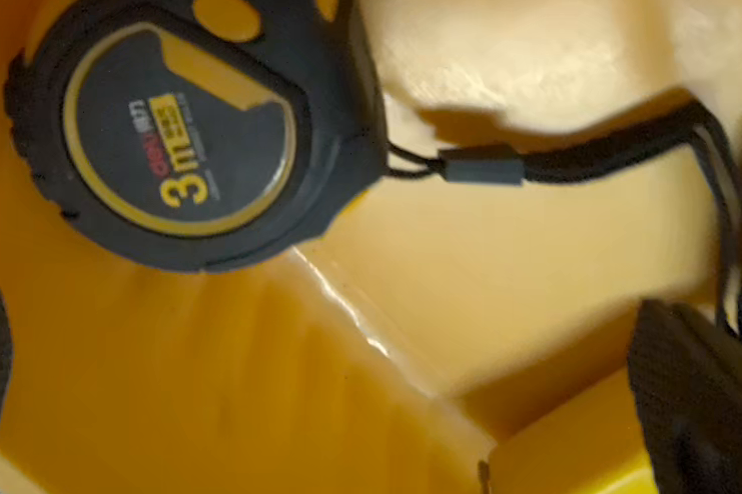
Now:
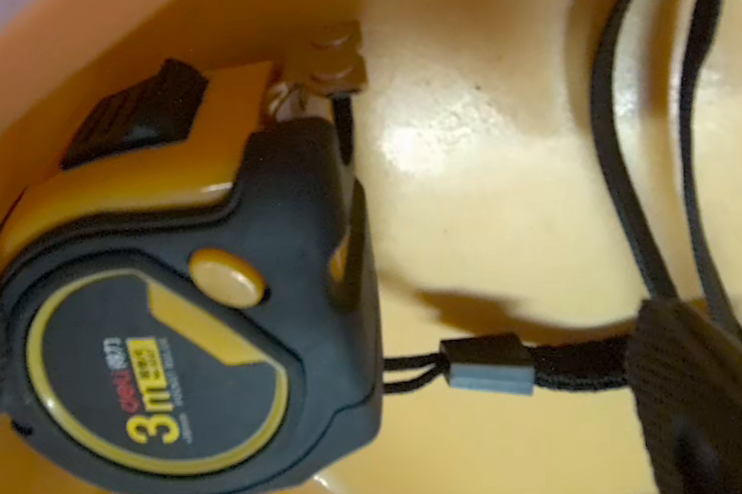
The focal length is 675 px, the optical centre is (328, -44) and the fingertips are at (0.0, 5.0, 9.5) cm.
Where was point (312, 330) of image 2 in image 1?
[308, 57]
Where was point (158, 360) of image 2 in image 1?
[179, 116]
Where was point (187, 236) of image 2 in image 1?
out of view
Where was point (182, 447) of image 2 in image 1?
[212, 205]
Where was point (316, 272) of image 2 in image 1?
out of view
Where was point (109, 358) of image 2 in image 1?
[136, 122]
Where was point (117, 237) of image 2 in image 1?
out of view
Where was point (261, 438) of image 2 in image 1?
[279, 184]
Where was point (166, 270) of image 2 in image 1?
[174, 19]
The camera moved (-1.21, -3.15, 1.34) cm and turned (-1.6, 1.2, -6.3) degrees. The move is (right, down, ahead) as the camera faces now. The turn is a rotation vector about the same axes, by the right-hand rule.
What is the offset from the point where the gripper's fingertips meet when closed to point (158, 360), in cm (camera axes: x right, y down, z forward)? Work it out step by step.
In image 1: (179, 116)
Lens distortion: small
Without the rotation = (179, 116) rotated by (1.6, -1.2, 6.3) degrees = (149, 79)
Parallax in y = 79 - 360 = -281 px
Pixels from centre = 79 - (-44) = 123 px
Depth = (focal length * move down - pixels from centre * move ahead) / parallax = (675 * (-3.15) - 123 * 1.34) / (-281) = (-2126.25 - 164.82) / (-281) = -2291.07 / (-281) = 8.2 cm
Right of the camera ≈ -2.1 cm
Down from the camera ≈ 4.6 cm
From the fingertips = (right, down, depth) - fingertips = (-2.1, 4.6, 8.2) - (0.0, 5.0, 9.5) = (-2.1, -0.4, -1.3) cm
Between the fingers? maybe
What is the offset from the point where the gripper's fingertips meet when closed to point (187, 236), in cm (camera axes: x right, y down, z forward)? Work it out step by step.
In image 1: out of view, so can't triangulate
Estimated depth ≈ 8.6 cm
Right of the camera ≈ -1.8 cm
Down from the camera ≈ 3.3 cm
From the fingertips = (right, down, depth) - fingertips = (-1.8, 3.3, 8.6) - (0.0, 5.0, 9.5) = (-1.8, -1.7, -0.9) cm
Between the fingers? no
